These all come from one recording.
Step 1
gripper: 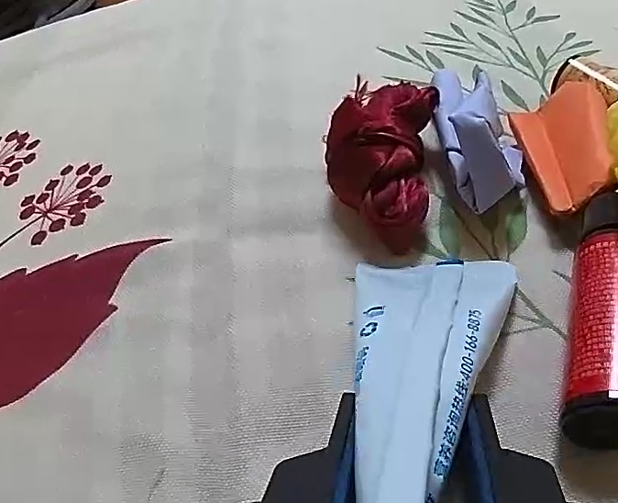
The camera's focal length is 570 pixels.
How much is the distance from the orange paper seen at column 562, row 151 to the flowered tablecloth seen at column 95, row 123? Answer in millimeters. 192
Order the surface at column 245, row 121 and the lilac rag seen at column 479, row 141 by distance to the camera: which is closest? lilac rag seen at column 479, row 141
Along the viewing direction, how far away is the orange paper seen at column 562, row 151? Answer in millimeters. 166
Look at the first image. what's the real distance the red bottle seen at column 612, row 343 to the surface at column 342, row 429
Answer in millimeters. 60
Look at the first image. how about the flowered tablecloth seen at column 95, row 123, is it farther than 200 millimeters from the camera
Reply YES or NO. YES
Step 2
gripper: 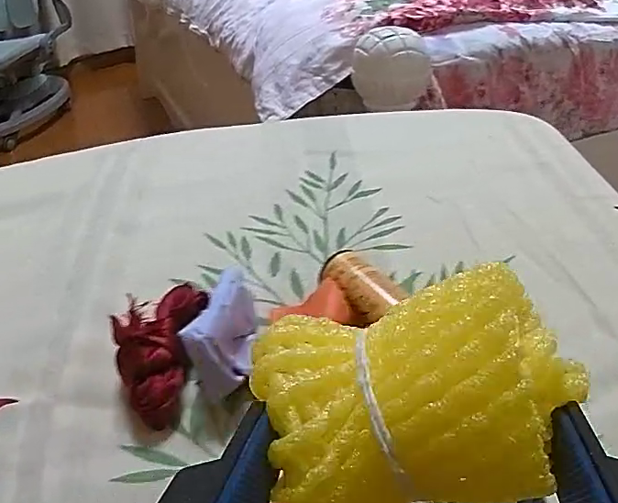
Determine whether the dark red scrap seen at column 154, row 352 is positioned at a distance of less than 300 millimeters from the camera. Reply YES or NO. YES
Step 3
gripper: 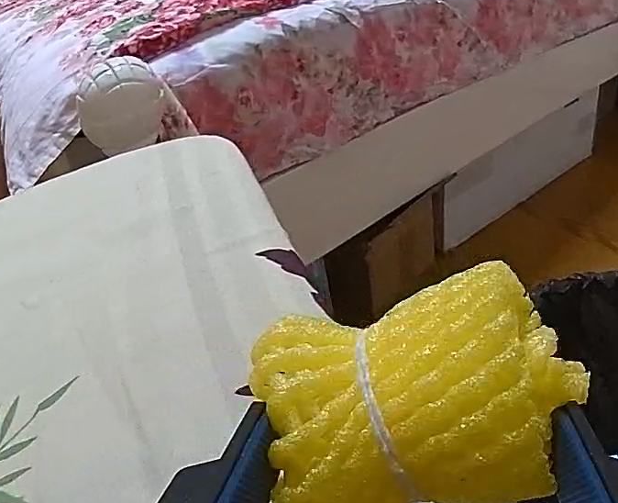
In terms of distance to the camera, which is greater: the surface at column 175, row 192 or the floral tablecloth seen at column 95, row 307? surface at column 175, row 192
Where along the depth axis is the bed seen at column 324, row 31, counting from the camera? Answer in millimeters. 693
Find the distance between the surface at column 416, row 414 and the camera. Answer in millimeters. 98
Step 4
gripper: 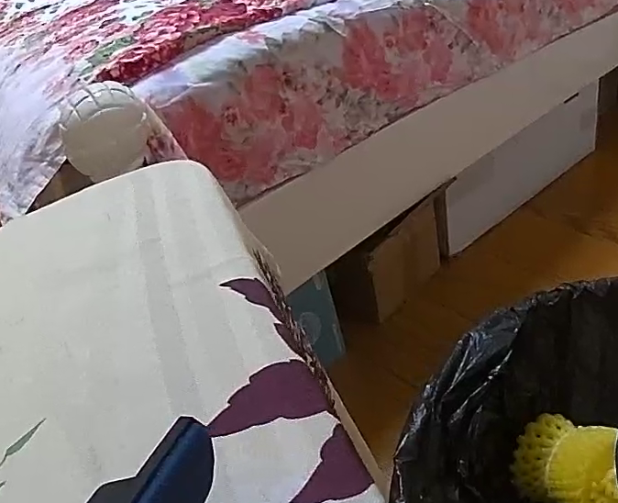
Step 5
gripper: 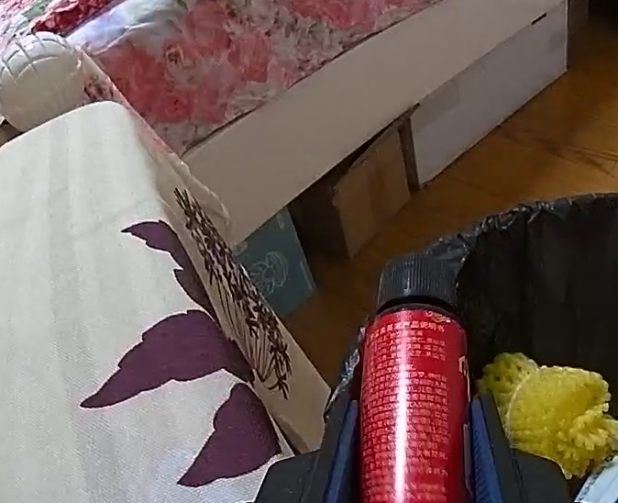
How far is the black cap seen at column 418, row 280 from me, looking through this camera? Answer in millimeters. 126
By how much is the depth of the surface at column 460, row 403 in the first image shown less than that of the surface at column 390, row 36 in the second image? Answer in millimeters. 484
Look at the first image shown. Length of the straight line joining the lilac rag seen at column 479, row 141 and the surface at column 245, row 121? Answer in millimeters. 104
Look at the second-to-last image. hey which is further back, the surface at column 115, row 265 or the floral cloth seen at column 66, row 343 surface at column 115, row 265
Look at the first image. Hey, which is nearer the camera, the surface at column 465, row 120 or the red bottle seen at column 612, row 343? red bottle seen at column 612, row 343
